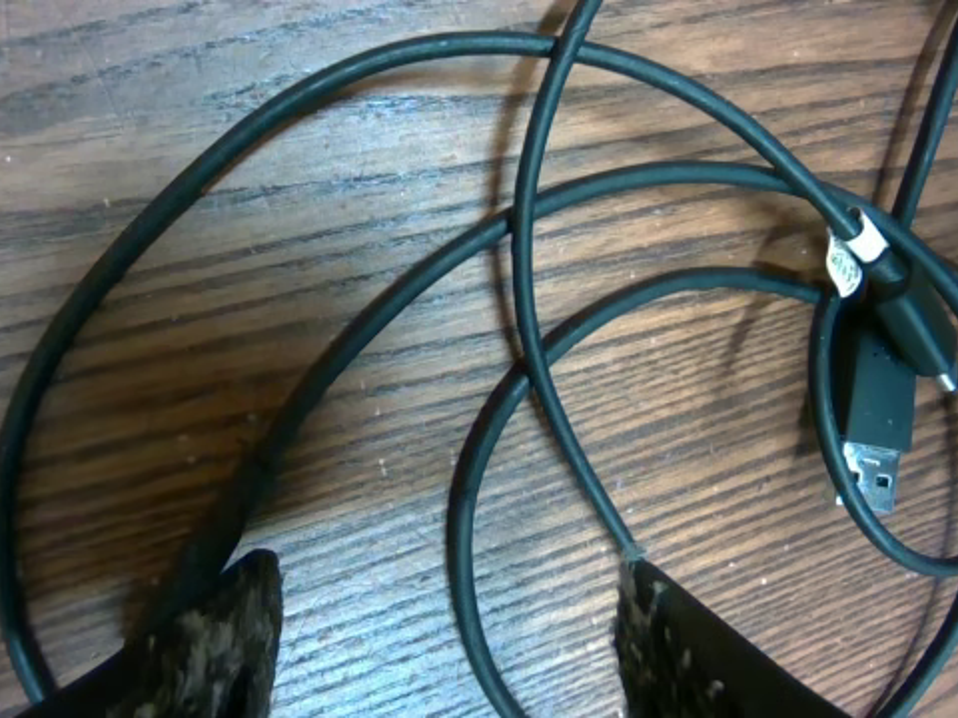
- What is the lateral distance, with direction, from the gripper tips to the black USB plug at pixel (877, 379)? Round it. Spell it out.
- Nine centimetres to the right
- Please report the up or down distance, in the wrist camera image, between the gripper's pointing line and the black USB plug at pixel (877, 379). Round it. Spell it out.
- One centimetre up
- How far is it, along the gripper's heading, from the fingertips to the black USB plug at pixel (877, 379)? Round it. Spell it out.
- Five centimetres
